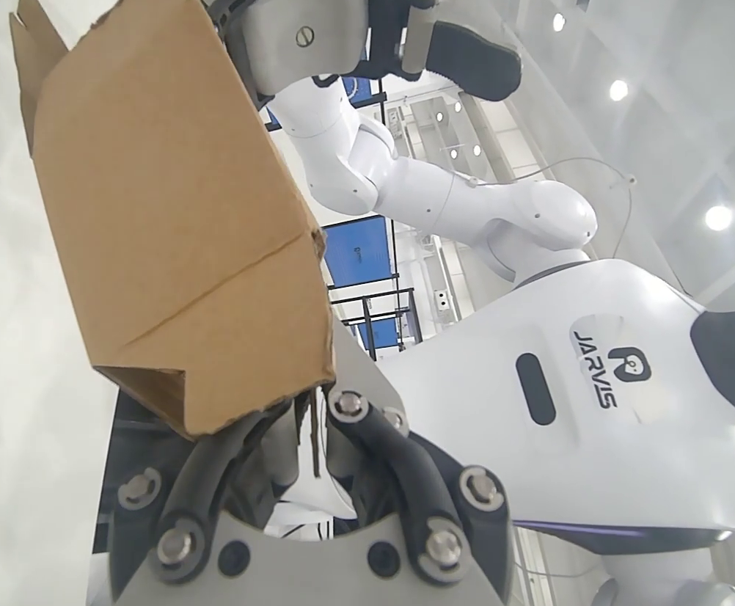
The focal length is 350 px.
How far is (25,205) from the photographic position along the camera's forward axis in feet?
0.782

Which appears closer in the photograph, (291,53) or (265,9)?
(265,9)

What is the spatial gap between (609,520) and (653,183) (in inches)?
192.01

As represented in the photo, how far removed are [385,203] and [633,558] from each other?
1.572 ft

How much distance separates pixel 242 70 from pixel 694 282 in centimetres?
501.9

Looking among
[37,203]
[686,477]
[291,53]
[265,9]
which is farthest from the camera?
[686,477]

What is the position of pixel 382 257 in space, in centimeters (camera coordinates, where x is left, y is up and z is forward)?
(-17.1, 54.2, 425.1)

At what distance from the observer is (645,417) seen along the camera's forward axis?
313 millimetres

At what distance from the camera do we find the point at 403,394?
44.5 cm

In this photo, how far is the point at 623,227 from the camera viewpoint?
427.9 centimetres

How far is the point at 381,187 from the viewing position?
501 mm

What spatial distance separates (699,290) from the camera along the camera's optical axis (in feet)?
12.550

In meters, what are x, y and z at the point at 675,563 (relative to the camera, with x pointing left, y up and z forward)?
(-0.279, -0.233, 0.319)

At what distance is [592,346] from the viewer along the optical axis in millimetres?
343

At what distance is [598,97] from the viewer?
4282mm

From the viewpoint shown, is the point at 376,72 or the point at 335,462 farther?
the point at 376,72

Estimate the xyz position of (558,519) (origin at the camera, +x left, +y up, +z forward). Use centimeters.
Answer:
(-18.0, -20.2, 34.0)

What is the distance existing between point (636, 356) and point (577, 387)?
0.190 feet

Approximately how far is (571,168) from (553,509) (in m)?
5.383

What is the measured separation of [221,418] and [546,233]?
0.500 meters

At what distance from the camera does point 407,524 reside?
62 mm

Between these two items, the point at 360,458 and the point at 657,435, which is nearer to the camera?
the point at 360,458

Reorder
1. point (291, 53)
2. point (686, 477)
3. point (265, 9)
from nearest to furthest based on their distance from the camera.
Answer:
point (265, 9) → point (291, 53) → point (686, 477)
